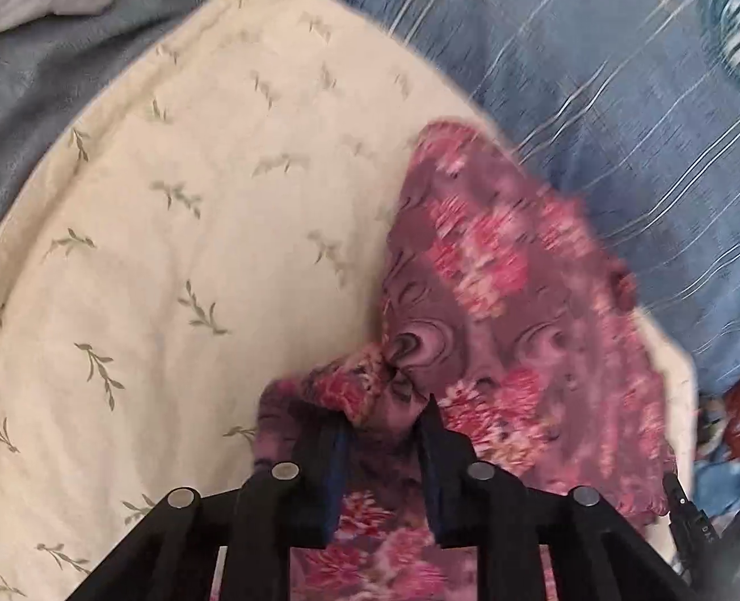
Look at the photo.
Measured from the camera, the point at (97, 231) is 10 centimeters away.
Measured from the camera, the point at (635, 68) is 20 centimeters away.
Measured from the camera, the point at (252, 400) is 11 centimeters away.
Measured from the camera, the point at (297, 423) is 10 centimeters away.
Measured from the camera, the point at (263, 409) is 11 centimeters away.
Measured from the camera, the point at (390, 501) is 11 centimeters away.
